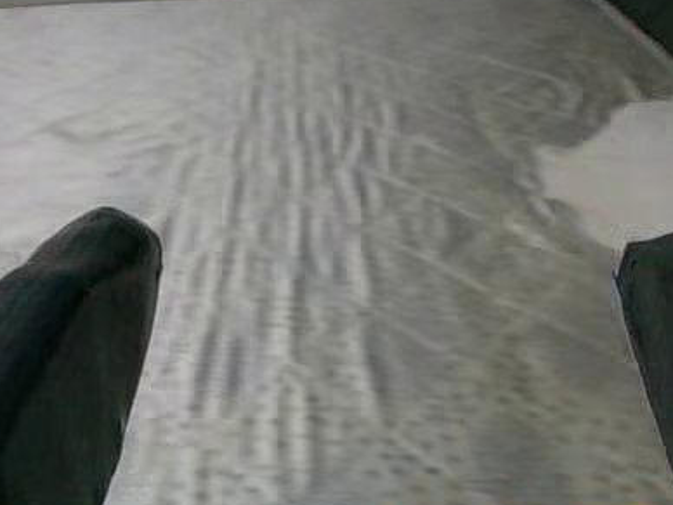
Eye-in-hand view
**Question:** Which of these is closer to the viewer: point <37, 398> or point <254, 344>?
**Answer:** point <37, 398>

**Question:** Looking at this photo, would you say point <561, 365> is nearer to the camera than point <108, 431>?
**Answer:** no

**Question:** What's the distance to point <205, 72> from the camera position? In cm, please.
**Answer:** 110.2 centimetres

